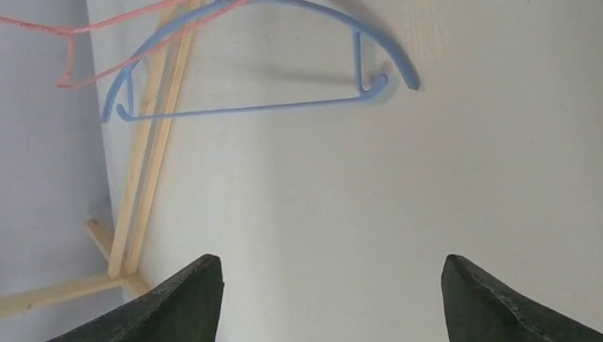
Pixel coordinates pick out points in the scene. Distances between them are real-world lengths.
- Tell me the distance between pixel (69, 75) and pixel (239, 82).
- Approximately 42.8 cm.
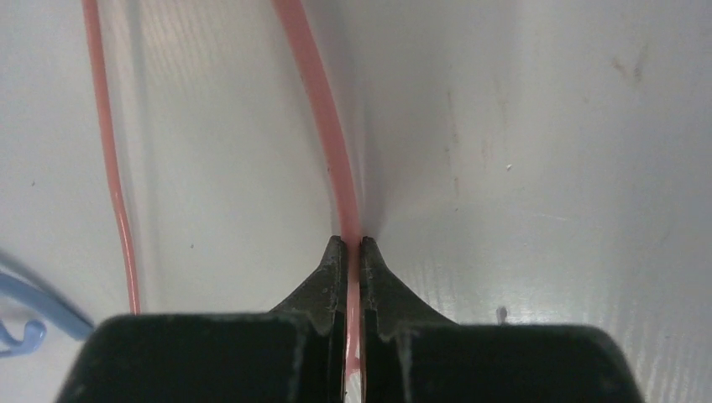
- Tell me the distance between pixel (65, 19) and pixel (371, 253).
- Approximately 14.0 cm.
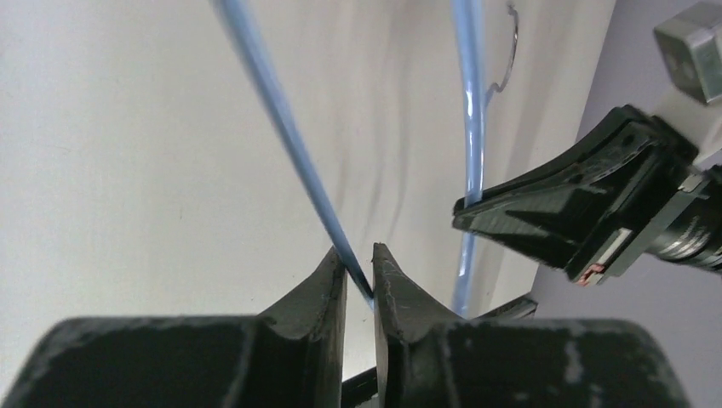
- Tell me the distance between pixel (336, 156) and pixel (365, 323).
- Approximately 18.9 cm.
